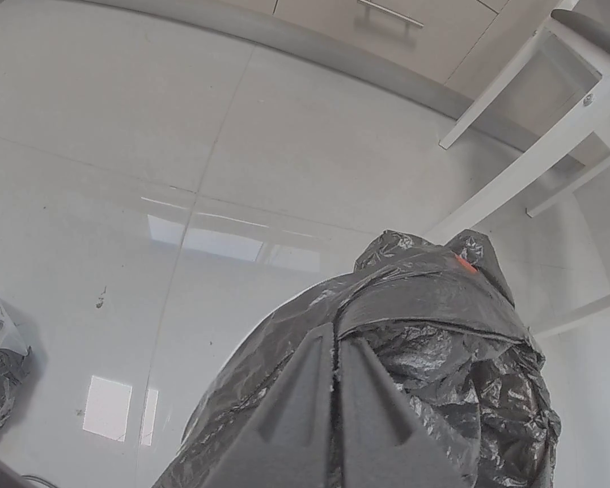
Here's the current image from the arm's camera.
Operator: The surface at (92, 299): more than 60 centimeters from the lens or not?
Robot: nope
